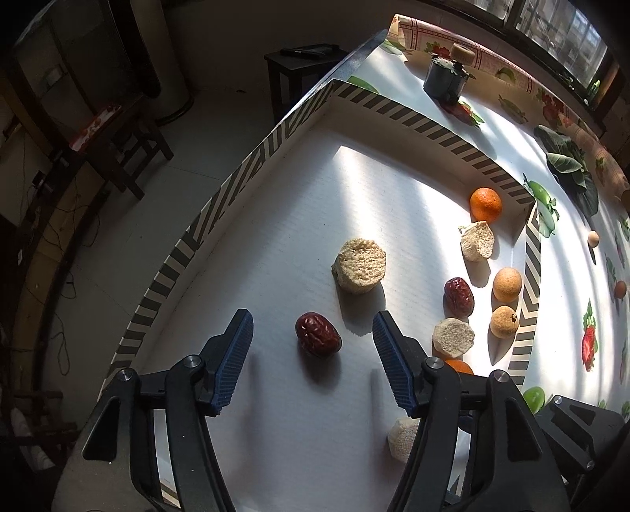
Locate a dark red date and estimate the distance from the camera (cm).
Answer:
(317, 335), 11.9 cm

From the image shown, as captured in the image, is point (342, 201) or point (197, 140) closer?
point (342, 201)

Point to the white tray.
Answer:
(276, 252)

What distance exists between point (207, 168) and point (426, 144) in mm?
1221

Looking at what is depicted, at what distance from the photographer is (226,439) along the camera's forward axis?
0.109m

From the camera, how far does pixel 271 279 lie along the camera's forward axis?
14.4 centimetres

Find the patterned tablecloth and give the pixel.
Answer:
(567,284)

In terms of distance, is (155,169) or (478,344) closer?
(478,344)

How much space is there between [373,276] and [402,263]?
1.43 inches

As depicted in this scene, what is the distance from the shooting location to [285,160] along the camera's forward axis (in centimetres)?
17.3

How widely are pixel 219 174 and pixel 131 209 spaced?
54.6cm

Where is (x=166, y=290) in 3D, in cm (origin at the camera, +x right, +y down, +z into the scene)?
(-7.8, 1.7, 11.2)

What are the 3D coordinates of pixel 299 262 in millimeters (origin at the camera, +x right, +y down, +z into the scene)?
(-8, 3, 150)

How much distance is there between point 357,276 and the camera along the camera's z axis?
0.432 feet

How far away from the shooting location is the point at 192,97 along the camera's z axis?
141.6 centimetres

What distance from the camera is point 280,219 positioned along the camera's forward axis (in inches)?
6.20

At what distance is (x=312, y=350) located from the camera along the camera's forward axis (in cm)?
11.9

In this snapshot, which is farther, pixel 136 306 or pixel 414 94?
pixel 136 306

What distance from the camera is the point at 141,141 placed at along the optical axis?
1.071 metres

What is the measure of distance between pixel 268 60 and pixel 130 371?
119.9 centimetres
